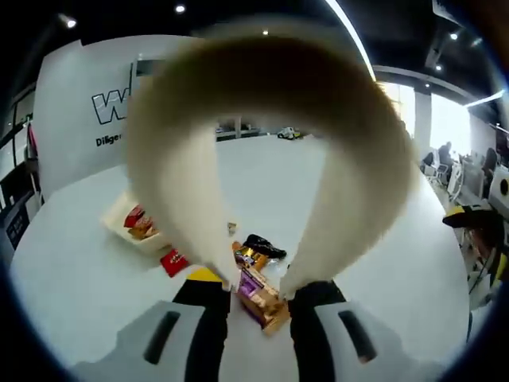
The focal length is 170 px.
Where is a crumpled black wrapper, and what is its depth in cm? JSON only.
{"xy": [262, 246], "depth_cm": 17.6}
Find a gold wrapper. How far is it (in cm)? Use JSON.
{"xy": [248, 256], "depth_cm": 16.1}
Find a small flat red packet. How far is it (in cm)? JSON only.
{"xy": [173, 261], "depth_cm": 15.1}
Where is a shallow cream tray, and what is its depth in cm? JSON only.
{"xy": [119, 227], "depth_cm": 18.6}
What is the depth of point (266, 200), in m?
0.296
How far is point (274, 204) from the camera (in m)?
0.284
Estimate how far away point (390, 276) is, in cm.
12.4
